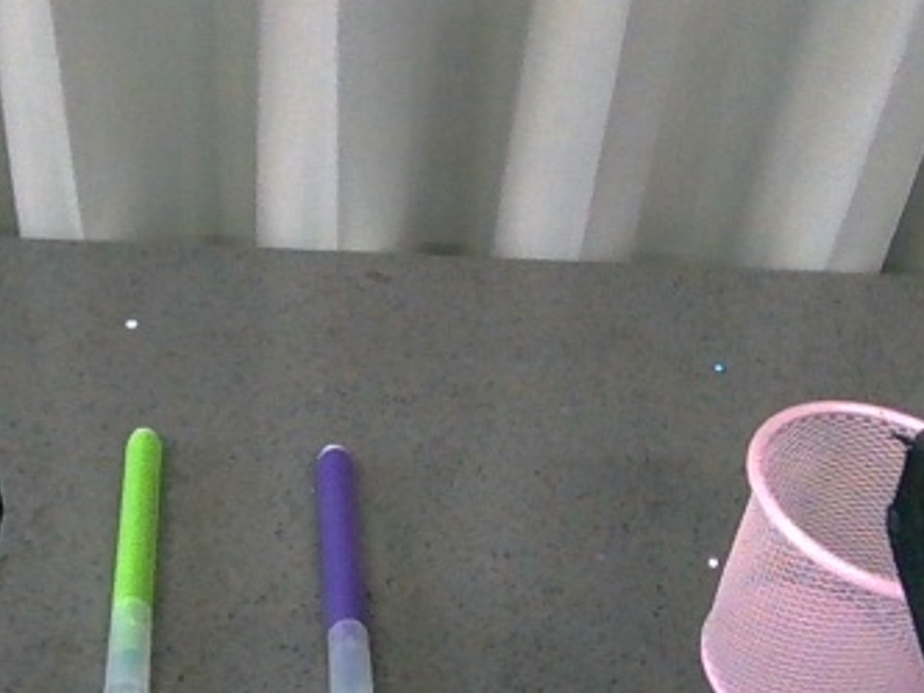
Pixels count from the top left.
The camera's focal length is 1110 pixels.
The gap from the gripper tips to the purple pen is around 35 cm.
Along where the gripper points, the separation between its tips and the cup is 17 cm.
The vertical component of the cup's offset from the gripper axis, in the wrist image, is 20 cm down.
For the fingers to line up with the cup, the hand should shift 14 cm to the right.
